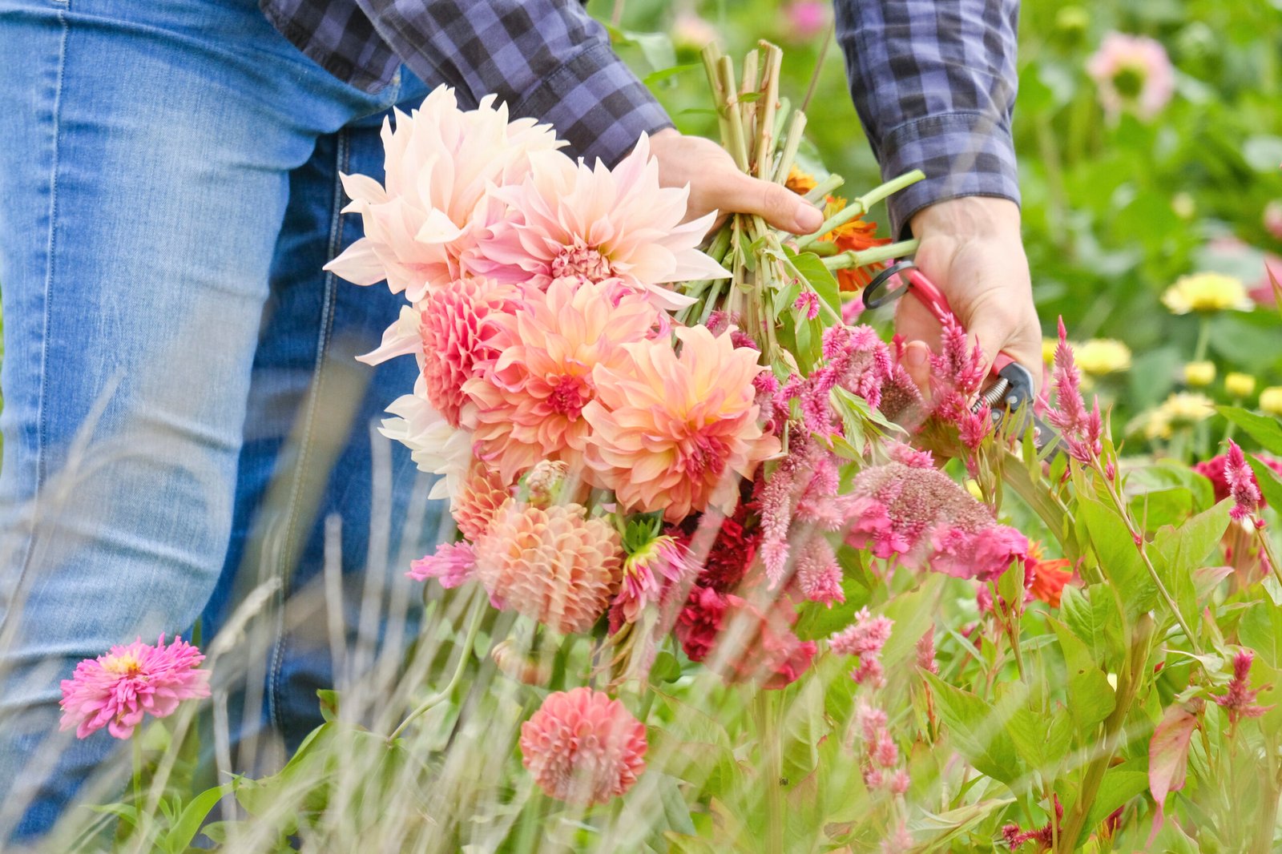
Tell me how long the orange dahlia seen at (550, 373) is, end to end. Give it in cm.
11.5 centimetres
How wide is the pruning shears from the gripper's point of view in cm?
7.0 centimetres
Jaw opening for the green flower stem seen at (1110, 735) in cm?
0.8 centimetres
